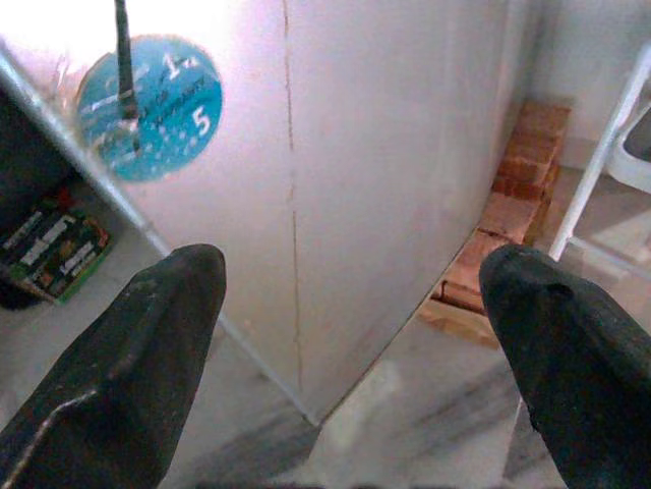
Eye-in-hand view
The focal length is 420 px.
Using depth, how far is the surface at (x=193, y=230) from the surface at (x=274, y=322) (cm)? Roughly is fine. 14
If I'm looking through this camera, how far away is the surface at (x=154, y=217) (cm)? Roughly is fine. 21
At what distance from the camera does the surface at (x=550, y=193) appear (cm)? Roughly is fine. 87
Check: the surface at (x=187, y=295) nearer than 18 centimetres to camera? yes
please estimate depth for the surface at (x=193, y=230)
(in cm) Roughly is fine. 23
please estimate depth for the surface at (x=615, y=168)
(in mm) 565
